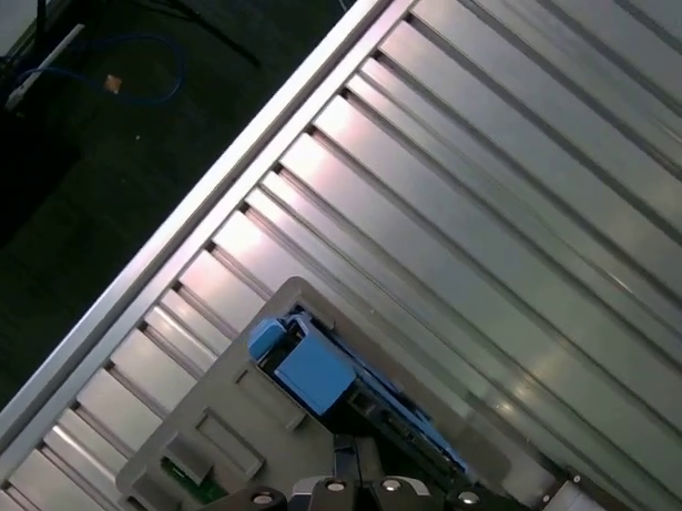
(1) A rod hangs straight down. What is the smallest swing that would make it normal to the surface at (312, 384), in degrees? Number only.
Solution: 6
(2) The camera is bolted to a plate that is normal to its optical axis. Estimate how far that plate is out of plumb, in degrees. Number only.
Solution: 85
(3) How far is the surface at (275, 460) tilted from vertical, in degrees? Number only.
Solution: 89
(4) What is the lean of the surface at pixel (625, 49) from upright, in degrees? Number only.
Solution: 90
